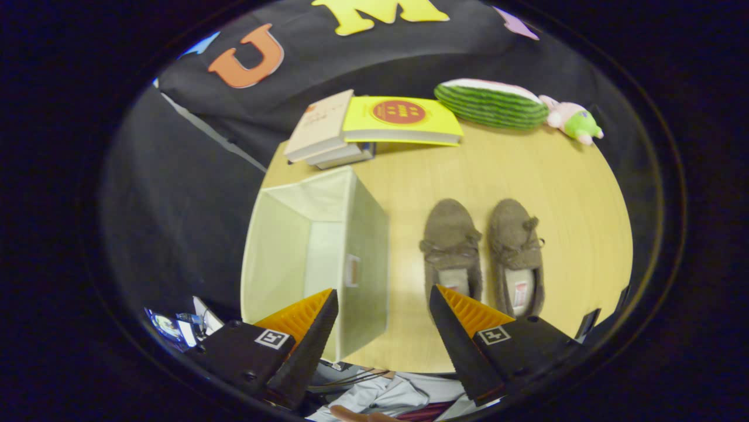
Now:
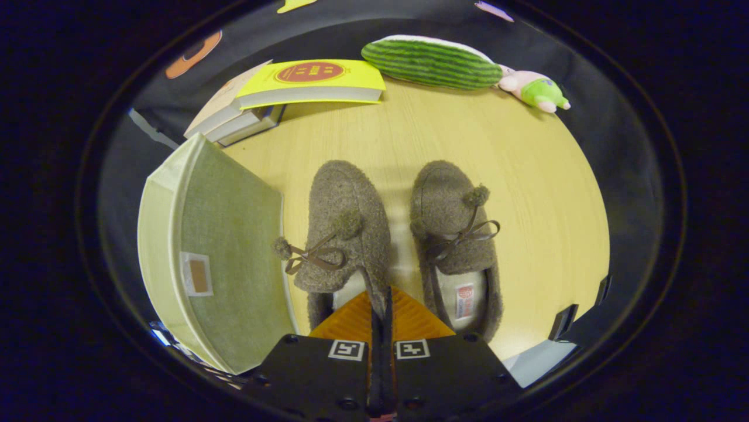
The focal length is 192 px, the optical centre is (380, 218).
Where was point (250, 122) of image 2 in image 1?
[352, 153]
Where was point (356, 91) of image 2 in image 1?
[442, 136]
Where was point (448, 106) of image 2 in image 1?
[509, 148]
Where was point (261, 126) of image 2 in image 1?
[360, 157]
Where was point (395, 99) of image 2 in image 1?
[469, 142]
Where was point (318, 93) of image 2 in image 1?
[412, 135]
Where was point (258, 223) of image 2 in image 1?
[380, 236]
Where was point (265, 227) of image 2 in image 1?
[382, 240]
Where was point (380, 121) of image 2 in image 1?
[461, 162]
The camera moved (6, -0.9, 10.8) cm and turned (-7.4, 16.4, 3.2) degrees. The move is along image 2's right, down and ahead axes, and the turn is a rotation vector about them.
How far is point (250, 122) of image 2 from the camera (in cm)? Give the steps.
Same point in image 1: (352, 153)
Lens distortion: too large to triangulate
Depth ≈ 26.9 cm
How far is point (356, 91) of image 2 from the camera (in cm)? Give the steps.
Same point in image 1: (442, 136)
Lens distortion: too large to triangulate
Depth ≈ 27.8 cm
